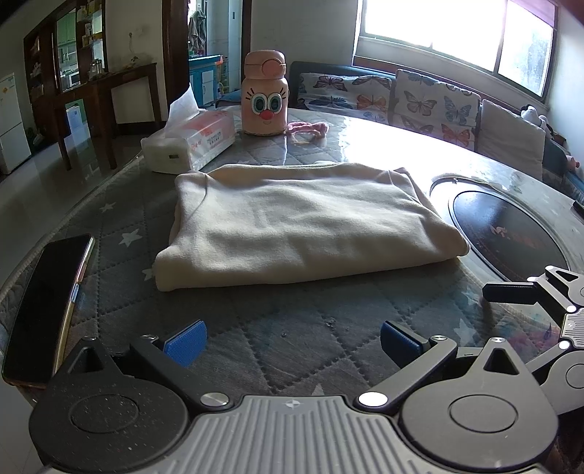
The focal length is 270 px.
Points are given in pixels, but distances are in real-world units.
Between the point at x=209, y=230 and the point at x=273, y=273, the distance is 6.2 cm.
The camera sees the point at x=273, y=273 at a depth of 19.8 cm.
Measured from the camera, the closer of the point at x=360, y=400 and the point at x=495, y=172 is the point at x=360, y=400.
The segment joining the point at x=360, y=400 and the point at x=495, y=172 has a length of 61.3 cm.
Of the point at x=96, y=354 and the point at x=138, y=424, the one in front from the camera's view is the point at x=138, y=424.
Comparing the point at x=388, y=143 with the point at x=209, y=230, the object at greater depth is the point at x=388, y=143.
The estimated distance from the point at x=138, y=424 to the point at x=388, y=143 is 52.7 cm.
